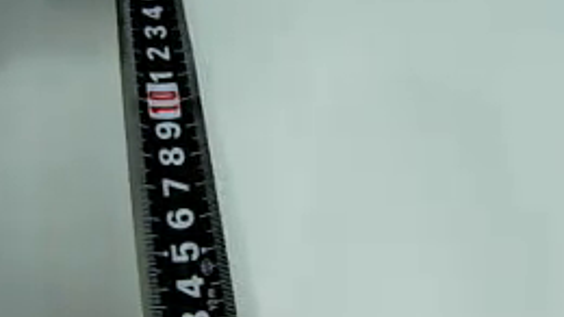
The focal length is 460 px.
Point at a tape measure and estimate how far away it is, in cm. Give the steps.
Pixel: (187, 281)
Opposite edges: (135, 203), (212, 191)
Size in pixels = sqrt((212 - 135)**2 + (203 - 191)**2) = 78 px
Real size ~ 2.1 cm
Depth = focal length * real size / size in pixels = 460 * 2.1 / 78 = 12.4 cm
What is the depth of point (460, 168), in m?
0.148
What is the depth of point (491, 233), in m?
0.139
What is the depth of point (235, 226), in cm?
14.3
